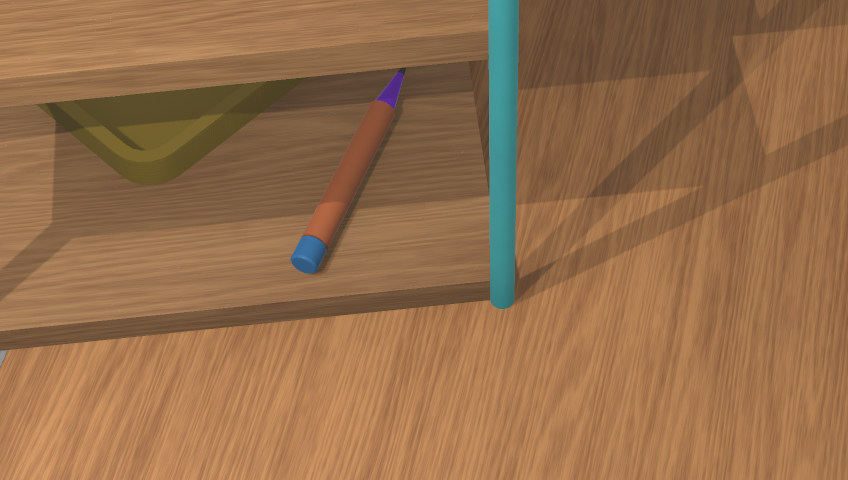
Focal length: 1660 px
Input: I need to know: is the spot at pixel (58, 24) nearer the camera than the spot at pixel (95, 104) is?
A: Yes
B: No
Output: A
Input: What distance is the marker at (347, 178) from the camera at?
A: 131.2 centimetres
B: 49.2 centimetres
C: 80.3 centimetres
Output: C
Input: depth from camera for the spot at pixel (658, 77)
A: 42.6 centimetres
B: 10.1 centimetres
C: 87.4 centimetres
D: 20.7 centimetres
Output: C
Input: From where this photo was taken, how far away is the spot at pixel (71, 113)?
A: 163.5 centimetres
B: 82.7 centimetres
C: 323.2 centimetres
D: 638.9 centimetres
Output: B
